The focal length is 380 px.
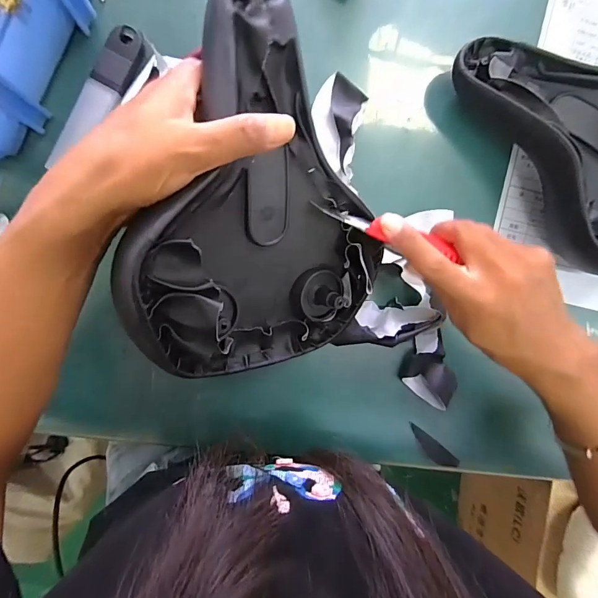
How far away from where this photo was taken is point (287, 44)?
23.2 centimetres

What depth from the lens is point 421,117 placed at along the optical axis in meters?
0.358

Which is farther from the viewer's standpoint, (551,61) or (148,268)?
(551,61)

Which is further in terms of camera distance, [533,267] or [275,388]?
[275,388]

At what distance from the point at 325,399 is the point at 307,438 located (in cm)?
4.1

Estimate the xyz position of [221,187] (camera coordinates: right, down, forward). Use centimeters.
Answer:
(-4.5, -6.5, 22.1)

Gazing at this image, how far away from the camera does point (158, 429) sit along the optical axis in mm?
349

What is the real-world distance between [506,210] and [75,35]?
1.319 feet

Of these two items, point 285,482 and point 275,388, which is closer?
point 285,482

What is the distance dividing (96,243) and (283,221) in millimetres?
115

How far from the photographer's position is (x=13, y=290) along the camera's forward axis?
0.196 m

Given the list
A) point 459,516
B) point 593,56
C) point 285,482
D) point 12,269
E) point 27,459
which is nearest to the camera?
point 12,269

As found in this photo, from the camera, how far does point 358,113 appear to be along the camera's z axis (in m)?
0.330

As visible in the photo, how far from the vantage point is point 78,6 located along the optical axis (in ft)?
0.934

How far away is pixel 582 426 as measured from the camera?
0.865ft

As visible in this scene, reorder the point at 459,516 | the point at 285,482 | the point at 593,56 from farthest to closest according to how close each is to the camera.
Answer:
the point at 459,516
the point at 593,56
the point at 285,482

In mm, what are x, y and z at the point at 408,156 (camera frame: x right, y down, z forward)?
(100, -130, 346)

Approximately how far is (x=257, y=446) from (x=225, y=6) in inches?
13.39

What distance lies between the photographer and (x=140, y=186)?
18.8 cm

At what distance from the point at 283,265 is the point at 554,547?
66.7 cm

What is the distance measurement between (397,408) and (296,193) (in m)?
0.222

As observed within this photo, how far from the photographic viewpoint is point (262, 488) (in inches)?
8.36

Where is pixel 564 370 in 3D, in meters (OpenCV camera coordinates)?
(0.177, 0.048, 0.252)
